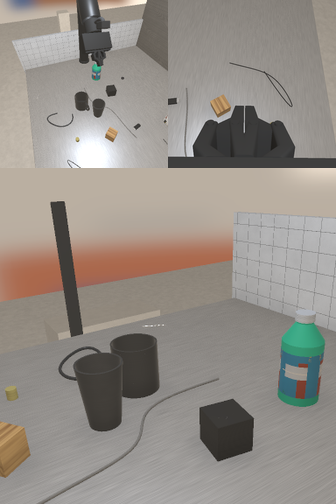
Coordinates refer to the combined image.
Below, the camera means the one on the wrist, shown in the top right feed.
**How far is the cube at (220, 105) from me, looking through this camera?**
I'd say 48.4 cm.

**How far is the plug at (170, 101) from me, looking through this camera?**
I'd say 50.0 cm.

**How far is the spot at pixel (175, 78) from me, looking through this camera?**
I'd say 54.5 cm.

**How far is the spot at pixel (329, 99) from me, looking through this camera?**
I'd say 173.7 cm.

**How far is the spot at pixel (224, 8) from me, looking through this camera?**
I'd say 72.6 cm.

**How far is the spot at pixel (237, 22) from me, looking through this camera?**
I'd say 70.3 cm.

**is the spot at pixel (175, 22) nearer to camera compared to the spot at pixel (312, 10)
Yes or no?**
yes

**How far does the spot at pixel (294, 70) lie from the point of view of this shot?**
Approximately 64.7 cm.

